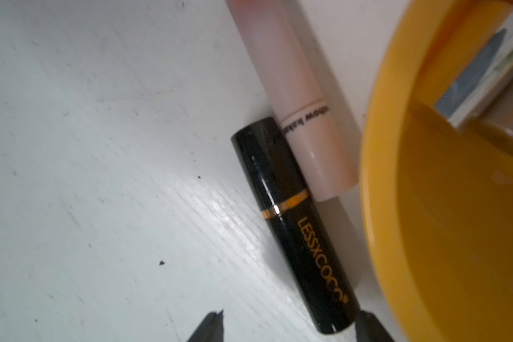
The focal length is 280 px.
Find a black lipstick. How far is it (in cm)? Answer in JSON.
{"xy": [275, 178], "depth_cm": 10.0}
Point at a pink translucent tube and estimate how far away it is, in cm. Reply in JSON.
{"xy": [305, 120], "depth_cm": 9.7}
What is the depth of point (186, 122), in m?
0.121
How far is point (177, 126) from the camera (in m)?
0.122
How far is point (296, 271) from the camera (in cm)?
10.3
